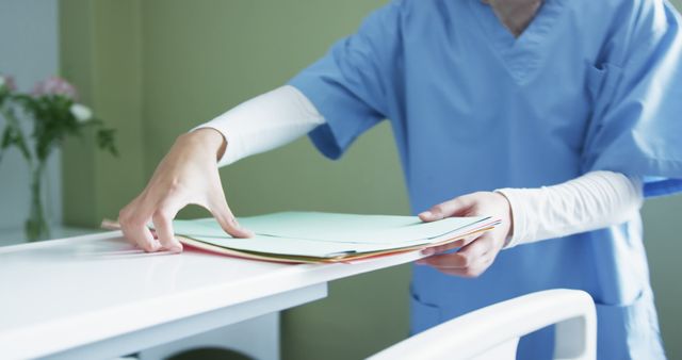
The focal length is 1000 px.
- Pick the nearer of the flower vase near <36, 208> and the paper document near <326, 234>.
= paper document
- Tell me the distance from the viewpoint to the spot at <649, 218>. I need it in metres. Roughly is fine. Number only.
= 1.6
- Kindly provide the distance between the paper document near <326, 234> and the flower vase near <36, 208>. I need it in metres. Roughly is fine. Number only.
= 1.4
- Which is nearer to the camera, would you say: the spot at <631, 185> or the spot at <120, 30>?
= spot at <631, 185>
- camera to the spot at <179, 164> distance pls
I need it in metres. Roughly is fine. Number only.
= 1.0
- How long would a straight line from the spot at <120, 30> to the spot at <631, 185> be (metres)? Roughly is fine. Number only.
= 1.7
